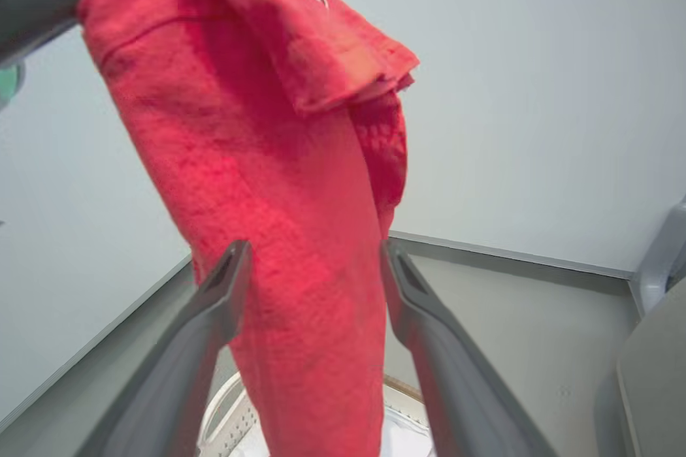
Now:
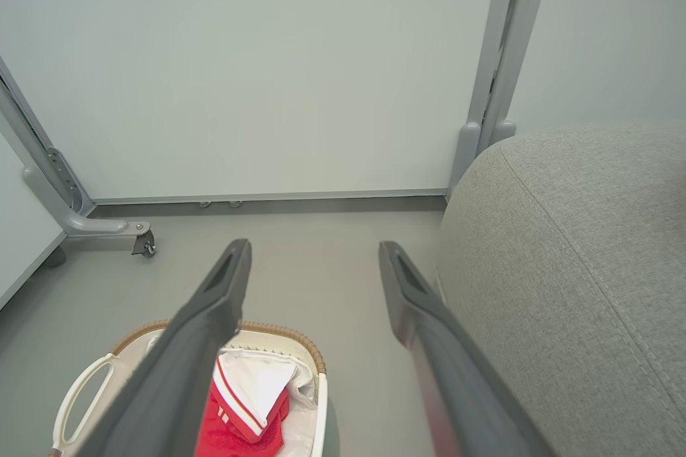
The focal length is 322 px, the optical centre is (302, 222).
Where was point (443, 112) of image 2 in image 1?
[654, 185]
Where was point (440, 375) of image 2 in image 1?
on the gripper
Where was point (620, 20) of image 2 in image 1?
out of view
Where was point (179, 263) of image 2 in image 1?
hidden
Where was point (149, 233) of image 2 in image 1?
hidden
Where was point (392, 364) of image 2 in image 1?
out of view
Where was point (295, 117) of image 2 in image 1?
[461, 164]
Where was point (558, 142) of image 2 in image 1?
out of view
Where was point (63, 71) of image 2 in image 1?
hidden
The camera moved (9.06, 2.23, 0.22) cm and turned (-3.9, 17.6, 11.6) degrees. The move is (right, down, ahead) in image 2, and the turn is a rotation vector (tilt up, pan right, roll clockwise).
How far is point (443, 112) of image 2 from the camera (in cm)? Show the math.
In image 1: (654, 185)
Lens distortion: too large to triangulate
Depth ≈ 63.6 cm
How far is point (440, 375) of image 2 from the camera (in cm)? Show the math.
In image 1: it moves with the camera, so can't triangulate
Depth ≈ 6.5 cm
